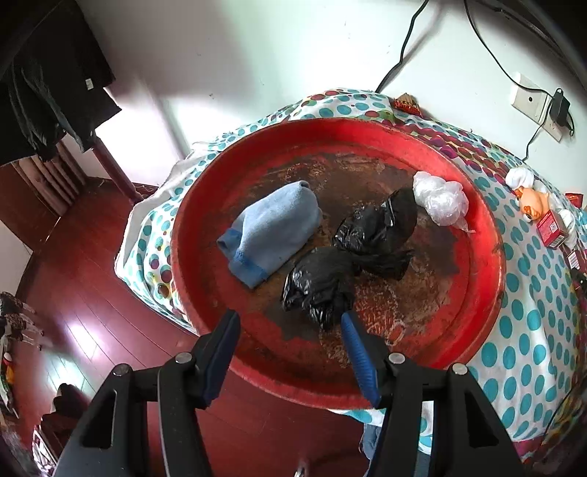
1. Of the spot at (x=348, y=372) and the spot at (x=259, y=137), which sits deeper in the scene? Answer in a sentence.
Between the spot at (x=348, y=372) and the spot at (x=259, y=137), the more distant from the lens is the spot at (x=259, y=137).
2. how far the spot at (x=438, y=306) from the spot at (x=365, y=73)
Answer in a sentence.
Taking depth into account, the spot at (x=438, y=306) and the spot at (x=365, y=73) are 0.450 m apart.
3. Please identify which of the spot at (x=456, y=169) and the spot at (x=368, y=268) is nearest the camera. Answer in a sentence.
Between the spot at (x=368, y=268) and the spot at (x=456, y=169), the nearer to the camera turns out to be the spot at (x=368, y=268).
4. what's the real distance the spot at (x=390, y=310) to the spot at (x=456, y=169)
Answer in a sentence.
The real-world distance between the spot at (x=390, y=310) and the spot at (x=456, y=169) is approximately 0.192 m.
